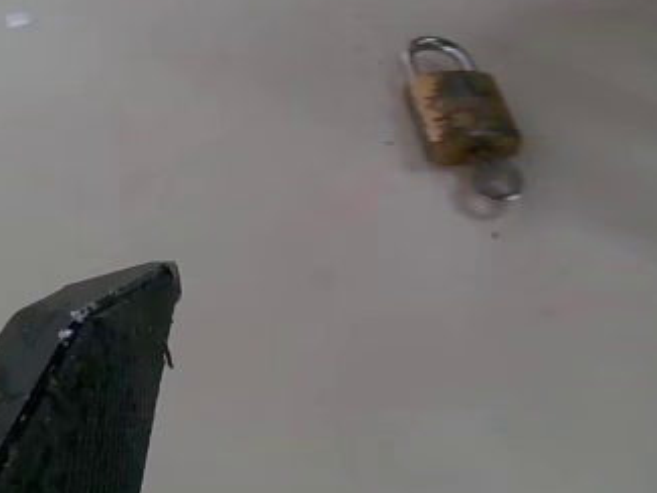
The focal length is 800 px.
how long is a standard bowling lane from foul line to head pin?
It's 60 feet, or about 18.3 m.
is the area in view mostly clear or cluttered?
mostly clear
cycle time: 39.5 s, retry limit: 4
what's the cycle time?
39.5 s
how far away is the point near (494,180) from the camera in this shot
Approx. 18.5 cm
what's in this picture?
A worn brass-coloured padlock with a metal ring by its base lies on a pale surface, with a black gripper finger at the lower left.
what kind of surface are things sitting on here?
A plain, smooth, pale greyish surface.
